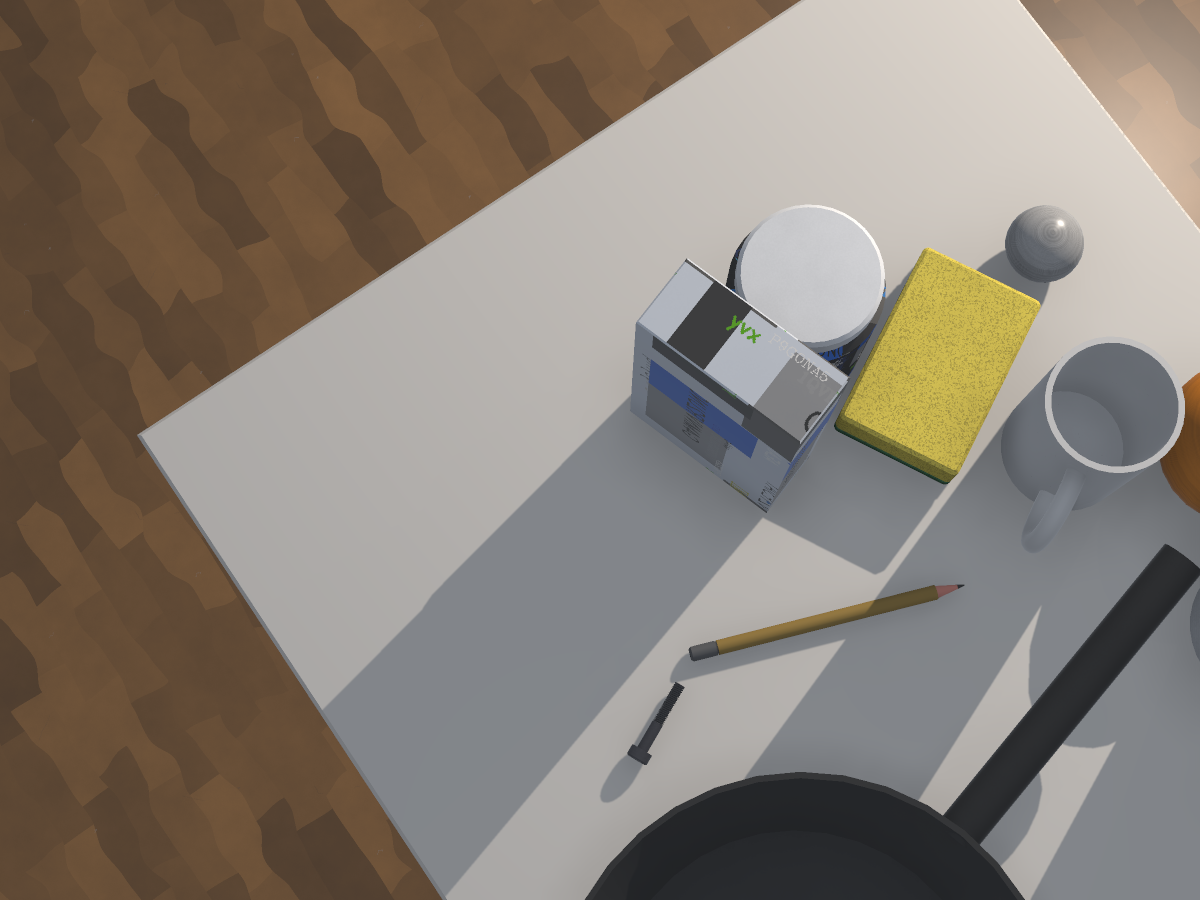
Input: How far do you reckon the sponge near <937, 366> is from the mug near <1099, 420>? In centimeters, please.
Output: 9.3 centimeters
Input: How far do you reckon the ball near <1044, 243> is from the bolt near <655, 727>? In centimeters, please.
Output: 31.3 centimeters
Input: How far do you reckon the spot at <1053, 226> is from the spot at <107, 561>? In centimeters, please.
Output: 116.6 centimeters
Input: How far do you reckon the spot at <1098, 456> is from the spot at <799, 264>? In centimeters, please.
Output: 20.9 centimeters
